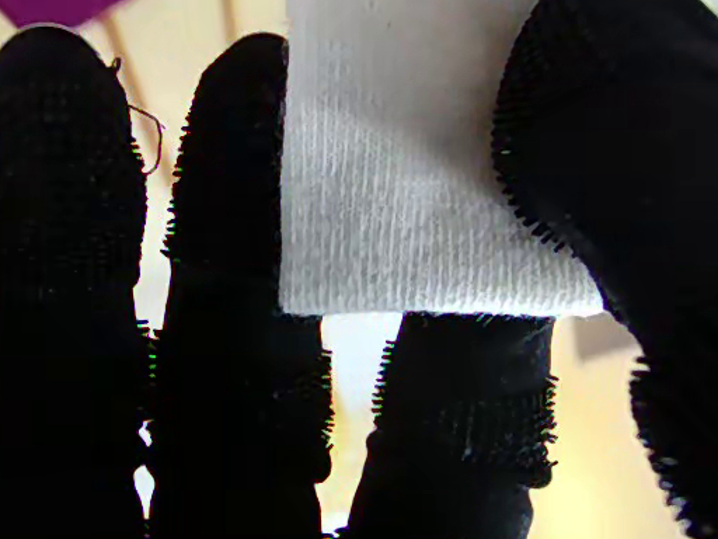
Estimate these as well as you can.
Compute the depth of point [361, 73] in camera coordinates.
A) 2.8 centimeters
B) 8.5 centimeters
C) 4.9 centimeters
B
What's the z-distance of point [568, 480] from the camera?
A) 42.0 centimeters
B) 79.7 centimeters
B
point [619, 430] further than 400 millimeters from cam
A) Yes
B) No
A
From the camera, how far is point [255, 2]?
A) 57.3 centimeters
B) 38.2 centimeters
A
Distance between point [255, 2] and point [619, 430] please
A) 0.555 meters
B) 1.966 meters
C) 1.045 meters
A
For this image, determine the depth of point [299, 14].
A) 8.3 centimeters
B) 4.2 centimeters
A
